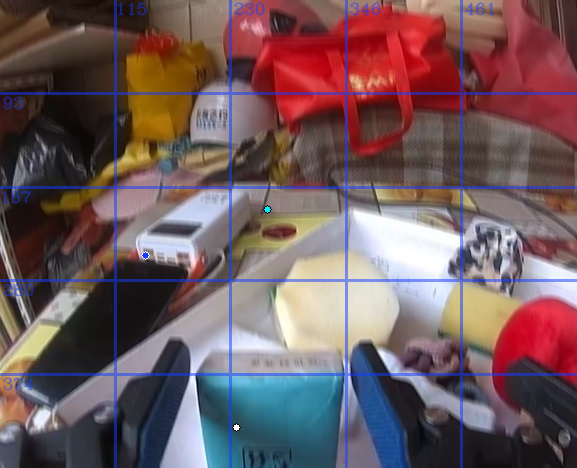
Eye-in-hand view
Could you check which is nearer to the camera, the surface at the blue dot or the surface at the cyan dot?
the surface at the blue dot
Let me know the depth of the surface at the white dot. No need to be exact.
0.09 metres
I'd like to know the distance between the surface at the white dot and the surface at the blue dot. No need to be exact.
0.24 metres
